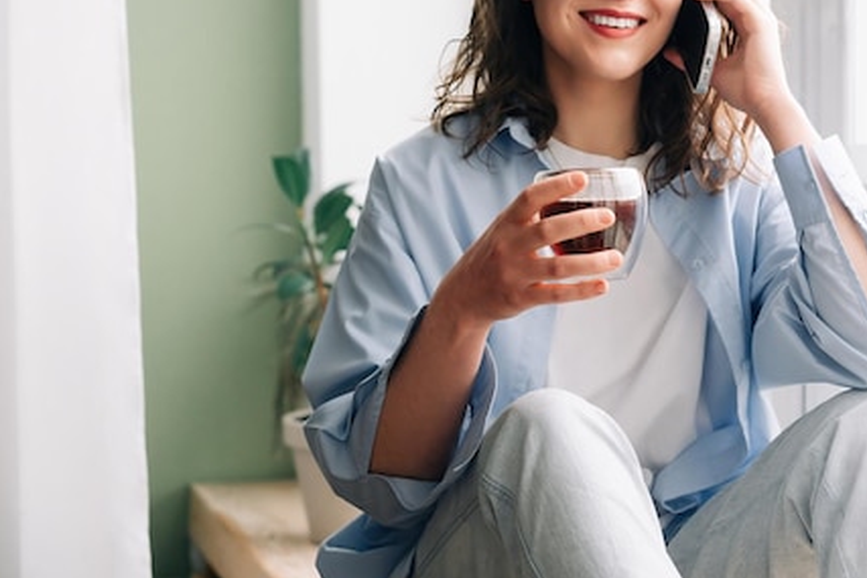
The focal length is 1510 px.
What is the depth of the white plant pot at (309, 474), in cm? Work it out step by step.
Edge pixels: (300, 408), (335, 533)
Physical span ≈ 21.0 cm
Span in pixels = √((335 - 300)² + (533 - 408)²) = 130 px
Distance from the camera = focal length × physical span / span in pixels = 1510 × 21.0 / 130 = 243.9 cm
